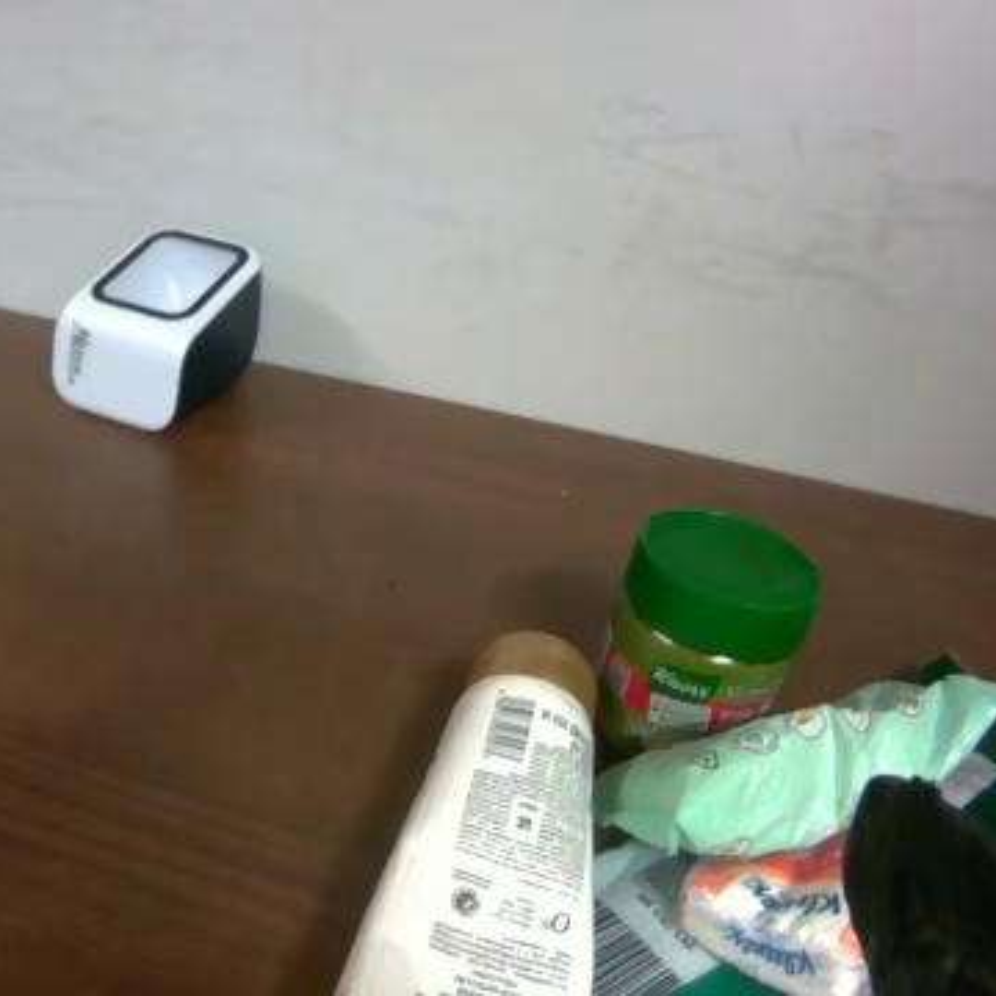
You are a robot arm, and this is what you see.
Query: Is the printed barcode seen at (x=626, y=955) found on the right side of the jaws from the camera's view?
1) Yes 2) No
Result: 1) Yes
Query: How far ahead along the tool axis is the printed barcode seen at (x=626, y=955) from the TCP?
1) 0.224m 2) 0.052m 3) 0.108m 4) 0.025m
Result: 3) 0.108m
